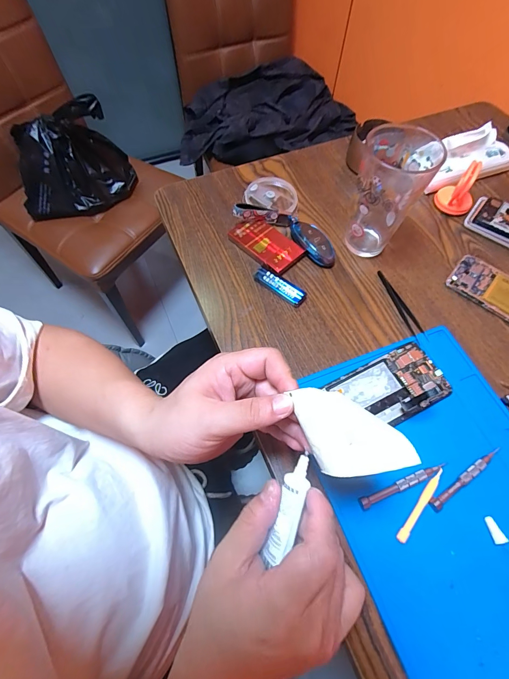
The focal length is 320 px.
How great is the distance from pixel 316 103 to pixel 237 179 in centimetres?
76.0

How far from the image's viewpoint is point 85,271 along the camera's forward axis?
85.1 cm

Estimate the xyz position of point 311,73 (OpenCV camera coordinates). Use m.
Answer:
(0.189, -0.877, 1.067)

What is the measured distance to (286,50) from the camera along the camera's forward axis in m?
1.163

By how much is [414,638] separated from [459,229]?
510 mm

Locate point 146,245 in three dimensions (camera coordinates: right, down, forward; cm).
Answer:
(-30.4, -26.6, 91.1)

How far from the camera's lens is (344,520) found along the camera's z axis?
31.0 cm

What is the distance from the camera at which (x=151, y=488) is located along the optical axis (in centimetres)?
38.2

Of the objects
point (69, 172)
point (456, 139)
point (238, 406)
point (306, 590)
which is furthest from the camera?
point (69, 172)

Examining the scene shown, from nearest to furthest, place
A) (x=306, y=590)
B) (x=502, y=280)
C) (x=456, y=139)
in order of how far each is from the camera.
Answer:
1. (x=306, y=590)
2. (x=502, y=280)
3. (x=456, y=139)

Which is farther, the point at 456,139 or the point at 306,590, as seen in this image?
the point at 456,139

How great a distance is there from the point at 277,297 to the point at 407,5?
123.0cm

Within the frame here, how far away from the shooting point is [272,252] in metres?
0.453

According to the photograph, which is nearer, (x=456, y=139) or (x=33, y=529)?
(x=33, y=529)

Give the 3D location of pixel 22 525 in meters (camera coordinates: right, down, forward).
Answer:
(-0.199, 0.159, 0.277)

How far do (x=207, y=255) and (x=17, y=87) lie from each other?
0.843 meters

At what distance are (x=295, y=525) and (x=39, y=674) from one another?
216 mm

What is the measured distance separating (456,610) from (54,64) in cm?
138.7

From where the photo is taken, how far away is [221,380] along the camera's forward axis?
0.807 feet

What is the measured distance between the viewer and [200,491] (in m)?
0.473

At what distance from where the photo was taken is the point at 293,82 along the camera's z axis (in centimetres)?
106.4

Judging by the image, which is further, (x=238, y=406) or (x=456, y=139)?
(x=456, y=139)

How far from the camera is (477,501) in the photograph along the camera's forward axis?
1.052ft
